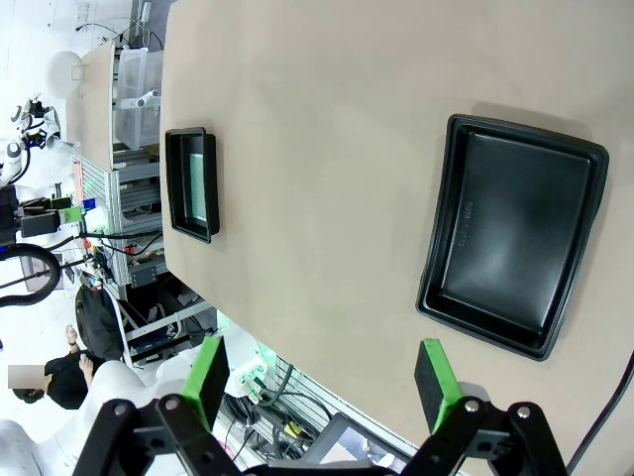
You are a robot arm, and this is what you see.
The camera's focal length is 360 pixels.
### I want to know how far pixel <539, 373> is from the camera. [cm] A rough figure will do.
29 cm.

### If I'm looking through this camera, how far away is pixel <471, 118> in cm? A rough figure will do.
26 cm.

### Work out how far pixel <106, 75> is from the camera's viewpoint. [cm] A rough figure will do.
123 cm.

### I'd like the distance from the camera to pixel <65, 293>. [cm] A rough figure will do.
237 cm.

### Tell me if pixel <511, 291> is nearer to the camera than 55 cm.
Yes.

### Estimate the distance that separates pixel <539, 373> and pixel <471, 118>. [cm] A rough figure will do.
25 cm.

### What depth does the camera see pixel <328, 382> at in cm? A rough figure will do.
50 cm.

